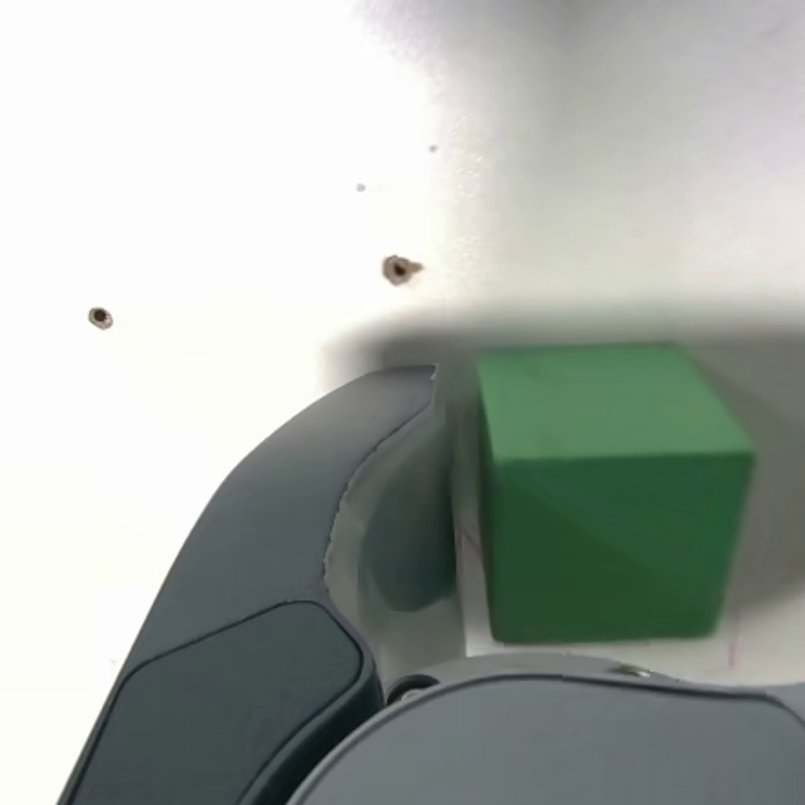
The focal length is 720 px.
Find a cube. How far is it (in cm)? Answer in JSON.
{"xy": [608, 490], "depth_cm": 11.1}
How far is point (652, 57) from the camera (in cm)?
11.4
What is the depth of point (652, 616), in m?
0.123
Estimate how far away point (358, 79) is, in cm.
11.5
